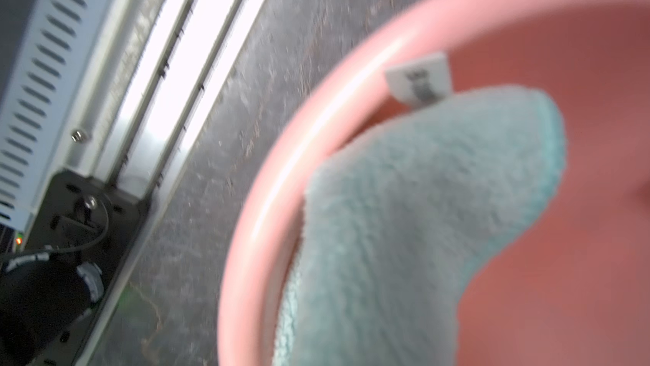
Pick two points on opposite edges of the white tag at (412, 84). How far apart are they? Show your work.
True size ~ 1.4 cm
Edge pixels: (390, 91), (450, 73)
Apparent size = sqrt((450 - 390)**2 + (91 - 73)**2) = 63 px
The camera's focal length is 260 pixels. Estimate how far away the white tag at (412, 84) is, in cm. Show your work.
Depth = focal length * true size / apparent size = 260 * 1.4 / 63 = 5.8 cm
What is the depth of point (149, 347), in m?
0.28
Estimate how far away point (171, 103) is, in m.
0.22
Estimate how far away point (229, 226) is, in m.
0.25
